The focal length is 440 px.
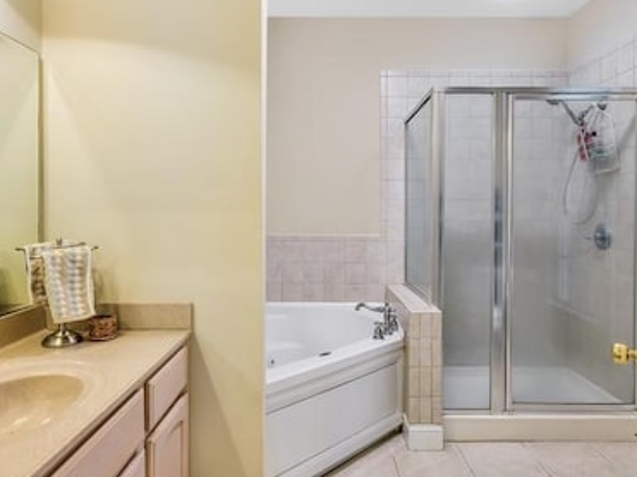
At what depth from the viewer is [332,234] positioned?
3.41 m

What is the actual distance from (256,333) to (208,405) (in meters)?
0.32

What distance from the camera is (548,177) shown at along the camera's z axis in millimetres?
2796

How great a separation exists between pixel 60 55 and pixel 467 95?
218 cm

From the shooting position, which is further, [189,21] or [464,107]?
[464,107]

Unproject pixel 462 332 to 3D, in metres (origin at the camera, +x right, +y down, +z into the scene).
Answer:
(0.92, 0.58, 2.84)

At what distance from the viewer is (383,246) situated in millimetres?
3399

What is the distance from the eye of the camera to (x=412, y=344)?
2417 millimetres

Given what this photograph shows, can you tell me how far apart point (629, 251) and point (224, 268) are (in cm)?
244

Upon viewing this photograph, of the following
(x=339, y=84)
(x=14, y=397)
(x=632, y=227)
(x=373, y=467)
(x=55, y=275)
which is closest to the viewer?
(x=14, y=397)

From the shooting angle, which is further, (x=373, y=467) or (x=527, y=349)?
(x=527, y=349)

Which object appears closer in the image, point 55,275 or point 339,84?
point 55,275

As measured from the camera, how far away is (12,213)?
1516mm

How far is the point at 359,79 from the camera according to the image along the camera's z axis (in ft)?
11.0

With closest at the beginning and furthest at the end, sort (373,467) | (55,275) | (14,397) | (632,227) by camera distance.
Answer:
(14,397)
(55,275)
(373,467)
(632,227)

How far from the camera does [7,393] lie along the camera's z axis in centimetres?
120

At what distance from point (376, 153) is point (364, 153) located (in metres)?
0.09

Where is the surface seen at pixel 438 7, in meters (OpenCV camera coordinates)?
(0.88, -1.70, 3.12)

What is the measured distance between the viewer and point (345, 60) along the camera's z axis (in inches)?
131

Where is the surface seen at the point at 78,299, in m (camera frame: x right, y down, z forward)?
(-0.79, 0.19, 1.48)

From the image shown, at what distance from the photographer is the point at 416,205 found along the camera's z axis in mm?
3174

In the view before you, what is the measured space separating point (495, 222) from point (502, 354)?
0.78 m

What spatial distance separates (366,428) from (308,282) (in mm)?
1274
